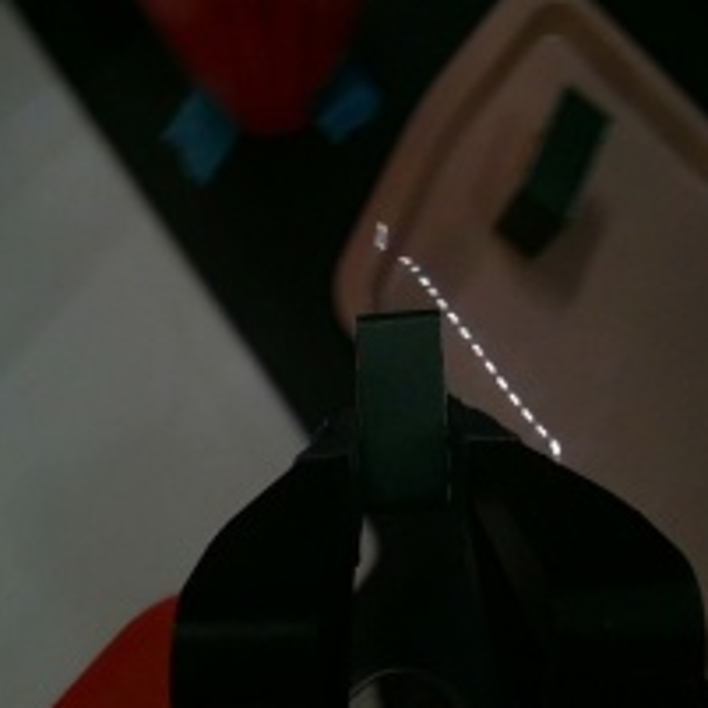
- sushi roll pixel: not in frame
- viewer distance to the spot at (459, 375): 23.8 centimetres
- range to the pink plate at (678, 346): 24.3 centimetres
- the spot at (220, 177) depth from viewpoint: 24.7 centimetres
